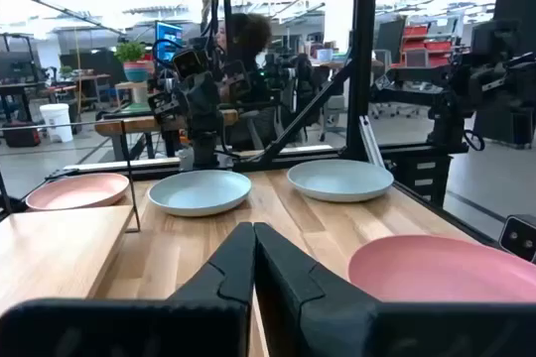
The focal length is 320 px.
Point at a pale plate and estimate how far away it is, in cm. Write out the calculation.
Position in the image: (197, 193)
Opposite edges: (148, 193), (247, 193)
Size in pixels = 247 − 148 = 99 px
Physical size ≈ 18.4 cm
Distance = focal length × physical size / size in pixels = 320 × 18.4 / 99 = 59.5 cm
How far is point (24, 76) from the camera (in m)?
4.694
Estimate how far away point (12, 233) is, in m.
0.458
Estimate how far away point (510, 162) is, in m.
3.009
